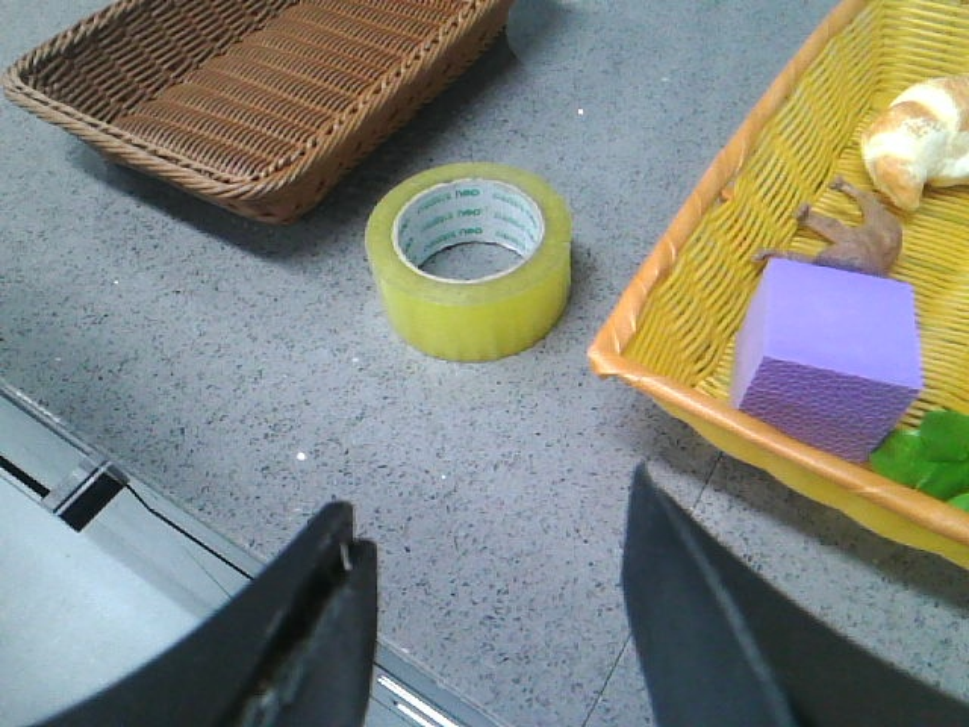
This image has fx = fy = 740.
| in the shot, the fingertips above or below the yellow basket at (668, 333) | below |
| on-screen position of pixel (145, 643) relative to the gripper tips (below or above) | below |
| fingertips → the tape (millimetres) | 265 |
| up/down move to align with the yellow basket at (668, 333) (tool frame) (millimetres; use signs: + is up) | -45 |
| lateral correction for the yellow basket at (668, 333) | right |
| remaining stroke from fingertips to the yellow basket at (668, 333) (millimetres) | 227 |
